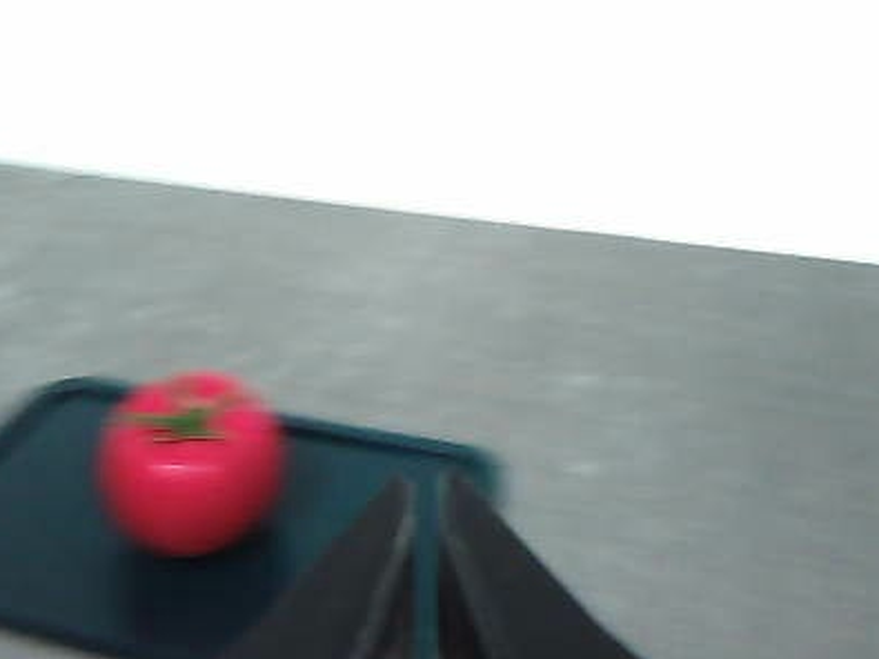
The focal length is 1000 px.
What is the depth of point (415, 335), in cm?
62.9
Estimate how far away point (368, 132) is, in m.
0.768
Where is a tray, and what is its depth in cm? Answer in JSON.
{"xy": [5, 551], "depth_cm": 46.1}
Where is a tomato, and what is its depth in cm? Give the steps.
Position in the image: (190, 461)
Opposite edges: (96, 464), (285, 464)
Apparent span = 285 - 96 = 189 px
Actual span: about 8.3 cm
Distance = focal length * actual span / apparent span = 1000 * 8.3 / 189 = 43.9 cm
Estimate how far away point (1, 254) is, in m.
0.723
